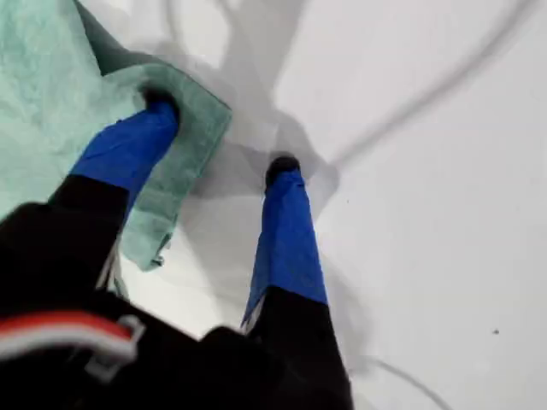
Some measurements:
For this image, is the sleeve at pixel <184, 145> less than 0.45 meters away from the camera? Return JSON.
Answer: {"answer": true}
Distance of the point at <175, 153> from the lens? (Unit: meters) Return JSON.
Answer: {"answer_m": 0.189}
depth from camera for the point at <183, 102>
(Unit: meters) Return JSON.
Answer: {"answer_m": 0.176}
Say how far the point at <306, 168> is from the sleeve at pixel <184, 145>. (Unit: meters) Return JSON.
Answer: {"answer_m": 0.056}
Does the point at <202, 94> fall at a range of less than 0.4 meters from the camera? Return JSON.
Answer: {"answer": true}
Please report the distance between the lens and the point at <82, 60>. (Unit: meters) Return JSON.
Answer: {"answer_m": 0.178}
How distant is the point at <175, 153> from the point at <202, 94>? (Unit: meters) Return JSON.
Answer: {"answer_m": 0.031}
